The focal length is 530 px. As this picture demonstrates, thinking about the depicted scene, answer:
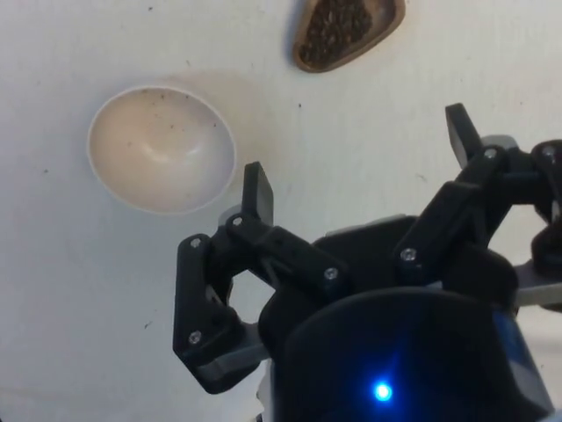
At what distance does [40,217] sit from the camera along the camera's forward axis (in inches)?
20.93

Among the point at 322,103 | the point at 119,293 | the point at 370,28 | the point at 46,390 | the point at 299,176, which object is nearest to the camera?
the point at 370,28

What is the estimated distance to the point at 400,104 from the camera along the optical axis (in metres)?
0.48

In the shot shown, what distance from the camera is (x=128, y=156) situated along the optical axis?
47.8cm

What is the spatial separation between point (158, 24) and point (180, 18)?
0.02 metres

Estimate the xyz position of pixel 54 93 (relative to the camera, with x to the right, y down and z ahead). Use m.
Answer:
(-0.193, -0.108, 0.458)

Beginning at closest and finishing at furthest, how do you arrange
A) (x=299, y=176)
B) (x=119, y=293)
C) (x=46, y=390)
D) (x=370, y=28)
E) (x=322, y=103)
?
(x=370, y=28) < (x=322, y=103) < (x=299, y=176) < (x=119, y=293) < (x=46, y=390)

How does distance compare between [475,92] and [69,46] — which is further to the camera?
[475,92]

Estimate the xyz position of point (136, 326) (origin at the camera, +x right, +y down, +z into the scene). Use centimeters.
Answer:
(-17.1, 12.4, 62.9)

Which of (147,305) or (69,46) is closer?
(69,46)

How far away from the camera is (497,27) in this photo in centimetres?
44.4

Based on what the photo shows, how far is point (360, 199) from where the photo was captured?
538 millimetres

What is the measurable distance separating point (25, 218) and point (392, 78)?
374 mm

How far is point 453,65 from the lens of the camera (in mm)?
462

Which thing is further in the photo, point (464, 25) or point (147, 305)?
point (147, 305)

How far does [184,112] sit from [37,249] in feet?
0.74

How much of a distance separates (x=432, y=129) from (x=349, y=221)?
125 mm

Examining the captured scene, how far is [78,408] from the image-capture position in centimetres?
71.3

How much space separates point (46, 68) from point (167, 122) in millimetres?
105

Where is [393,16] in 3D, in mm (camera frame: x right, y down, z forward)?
(85, -156, 412)

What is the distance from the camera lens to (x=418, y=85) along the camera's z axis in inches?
18.52

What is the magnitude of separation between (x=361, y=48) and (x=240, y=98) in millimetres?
112

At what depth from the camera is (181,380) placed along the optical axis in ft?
2.27
